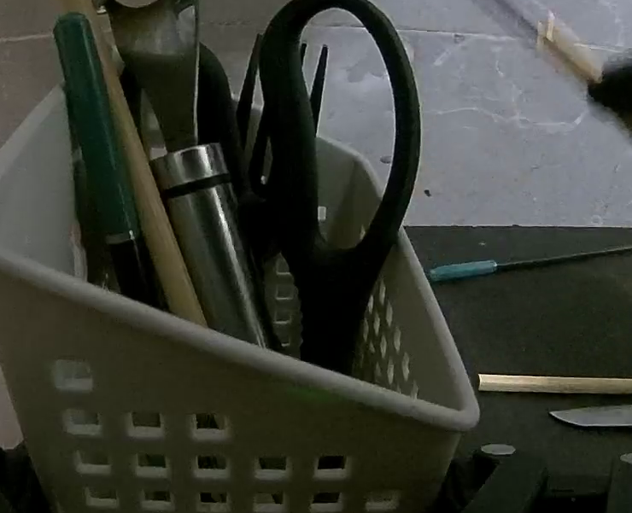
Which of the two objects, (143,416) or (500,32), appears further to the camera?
(500,32)

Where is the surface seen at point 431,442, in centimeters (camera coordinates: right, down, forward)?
(1.8, 2.8, 9.4)

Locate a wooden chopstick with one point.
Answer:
[96, 37]

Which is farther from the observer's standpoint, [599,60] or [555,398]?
[599,60]

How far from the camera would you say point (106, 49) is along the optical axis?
0.14 m

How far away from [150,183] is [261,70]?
0.04 metres

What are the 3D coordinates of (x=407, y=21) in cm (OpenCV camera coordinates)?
(6.2, -15.0, 38.9)

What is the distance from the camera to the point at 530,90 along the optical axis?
0.42 meters

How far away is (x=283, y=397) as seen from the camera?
3.51 inches

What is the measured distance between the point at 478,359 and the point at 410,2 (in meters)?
0.22

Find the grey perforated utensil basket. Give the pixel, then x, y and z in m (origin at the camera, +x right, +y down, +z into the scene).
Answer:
[223, 446], at (-0.014, 0.029, 0.094)

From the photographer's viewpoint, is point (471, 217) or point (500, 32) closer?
point (500, 32)

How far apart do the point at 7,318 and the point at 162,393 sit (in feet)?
0.08

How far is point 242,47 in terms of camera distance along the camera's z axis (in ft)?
1.26

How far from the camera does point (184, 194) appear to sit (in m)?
0.14

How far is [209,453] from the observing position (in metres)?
0.09

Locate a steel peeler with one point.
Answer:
[181,88]

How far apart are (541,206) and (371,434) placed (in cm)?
41.5

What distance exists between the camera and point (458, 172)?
1.466 feet

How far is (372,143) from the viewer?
1.407 ft
